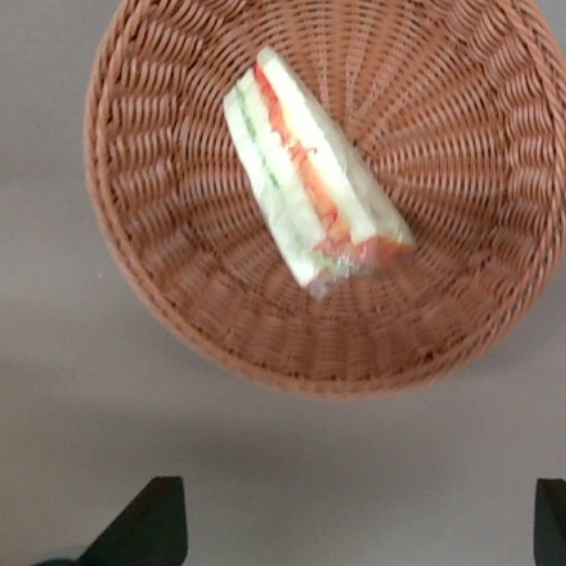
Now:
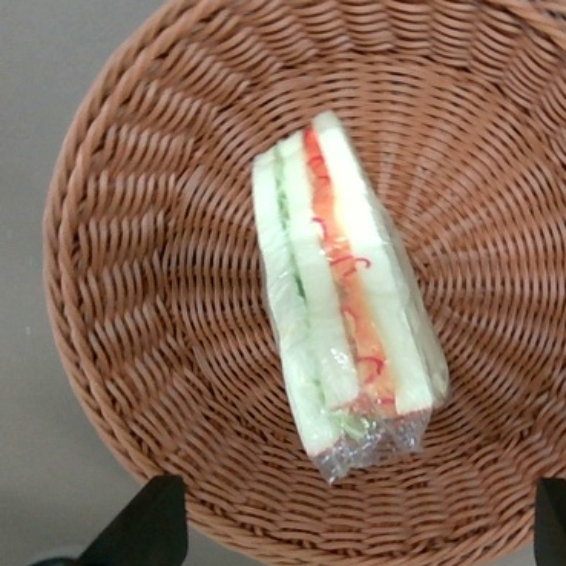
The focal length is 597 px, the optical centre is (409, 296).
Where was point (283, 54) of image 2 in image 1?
[221, 11]
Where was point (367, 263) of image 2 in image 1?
[314, 150]
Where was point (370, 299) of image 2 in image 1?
[319, 174]
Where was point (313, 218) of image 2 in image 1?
[272, 129]
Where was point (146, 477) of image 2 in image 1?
[211, 354]
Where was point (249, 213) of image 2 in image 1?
[230, 142]
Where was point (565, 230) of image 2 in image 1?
[475, 93]
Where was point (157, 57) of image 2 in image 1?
[130, 39]
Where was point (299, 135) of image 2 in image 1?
[250, 71]
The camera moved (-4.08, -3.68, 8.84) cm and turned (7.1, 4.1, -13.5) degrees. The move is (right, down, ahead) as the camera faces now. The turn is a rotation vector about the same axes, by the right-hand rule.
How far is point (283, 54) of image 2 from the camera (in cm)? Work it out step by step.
In image 1: (221, 11)
Lens distortion: small
Corrected for the turn = (221, 11) rotated by (-7.1, -4.1, 13.5) degrees = (246, 53)
Parallax in x = 246 - 283 = -37 px
Pixels from centre = 246 - 409 = -163 px
Depth = (focal length × move right - pixels from centre × move ahead) / parallax = (597 × (-4.08) - (-163) × 8.84) / (-37) = (-2435.76 - (-1440.92)) / (-37) = -994.84 / (-37) = 26.9 cm
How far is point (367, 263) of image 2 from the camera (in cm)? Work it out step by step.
In image 1: (314, 150)
Lens distortion: small
Corrected for the turn = (314, 150) rotated by (-7.1, -4.1, 13.5) degrees = (301, 202)
Parallax in x = 301 - 367 = -66 px
Pixels from centre = 301 - 409 = -108 px
Depth = (focal length × move right - pixels from centre × move ahead) / parallax = (597 × (-4.08) - (-108) × 8.84) / (-66) = (-2435.76 - (-954.72)) / (-66) = -1481.04 / (-66) = 22.4 cm
